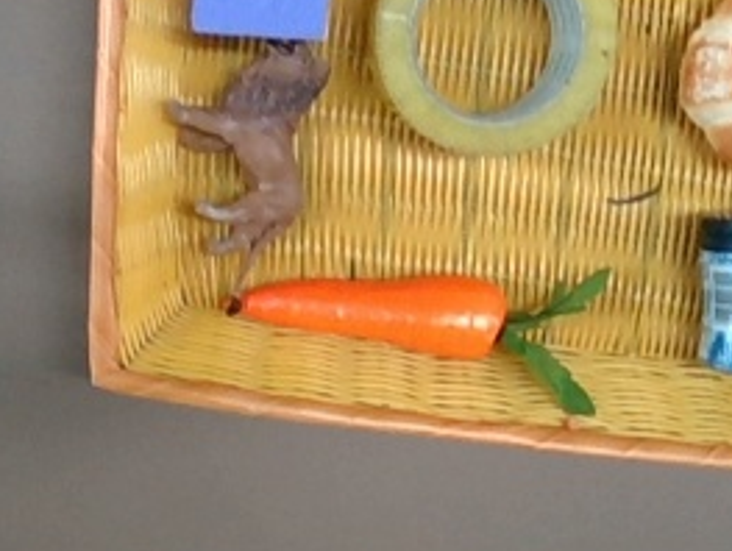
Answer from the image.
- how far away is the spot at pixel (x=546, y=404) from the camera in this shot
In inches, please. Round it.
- The z-distance from the camera to the spot at pixel (x=546, y=404) is 21 inches.
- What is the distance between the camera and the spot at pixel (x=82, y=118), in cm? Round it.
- Along the camera's viewing axis, the spot at pixel (x=82, y=118) is 54 centimeters out.
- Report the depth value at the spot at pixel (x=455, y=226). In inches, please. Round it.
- In camera coordinates, the spot at pixel (x=455, y=226) has a depth of 22 inches.
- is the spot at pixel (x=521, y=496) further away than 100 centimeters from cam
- no
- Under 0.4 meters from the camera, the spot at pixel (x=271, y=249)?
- no
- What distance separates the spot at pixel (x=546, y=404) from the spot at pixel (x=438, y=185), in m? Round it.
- As the crow flies, the spot at pixel (x=546, y=404) to the spot at pixel (x=438, y=185) is 0.12 meters.
